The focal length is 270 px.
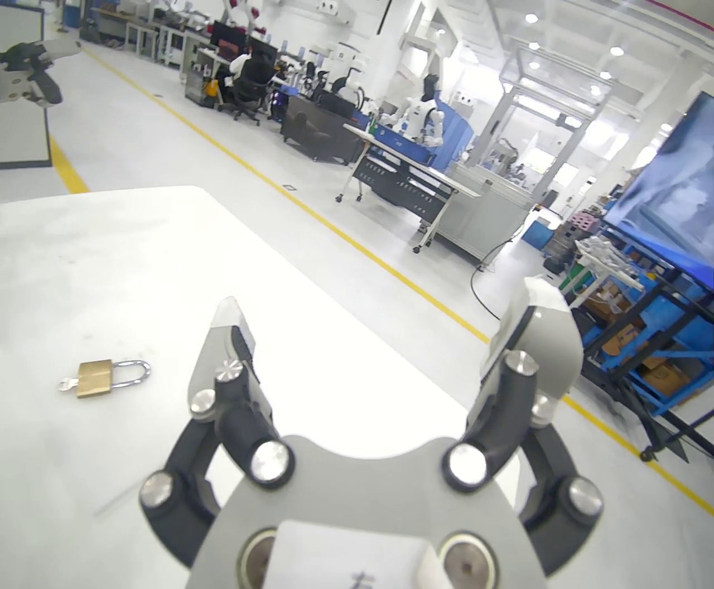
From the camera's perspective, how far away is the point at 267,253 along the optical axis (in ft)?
2.066

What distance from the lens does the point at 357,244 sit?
2500 millimetres

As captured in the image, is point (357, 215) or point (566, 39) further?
point (566, 39)

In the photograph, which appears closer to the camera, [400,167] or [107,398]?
[107,398]

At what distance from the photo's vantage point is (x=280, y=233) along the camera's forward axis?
2.165 meters

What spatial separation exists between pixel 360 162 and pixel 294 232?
145.5 cm

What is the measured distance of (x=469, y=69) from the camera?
582.9 cm

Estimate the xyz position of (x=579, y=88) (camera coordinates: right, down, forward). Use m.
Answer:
(2.256, -2.015, 2.465)

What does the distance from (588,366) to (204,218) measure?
2.578 metres

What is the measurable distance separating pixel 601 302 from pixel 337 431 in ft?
9.685

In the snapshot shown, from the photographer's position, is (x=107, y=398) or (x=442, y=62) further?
(x=442, y=62)

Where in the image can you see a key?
(67, 385)

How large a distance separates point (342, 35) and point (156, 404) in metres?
7.795

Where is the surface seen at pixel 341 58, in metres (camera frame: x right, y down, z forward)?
(-0.256, -3.806, 4.227)

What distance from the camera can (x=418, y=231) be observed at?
3.450 m

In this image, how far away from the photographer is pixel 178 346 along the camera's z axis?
1.260 feet

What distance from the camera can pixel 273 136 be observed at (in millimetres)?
4588

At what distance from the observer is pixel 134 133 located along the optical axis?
2.573m
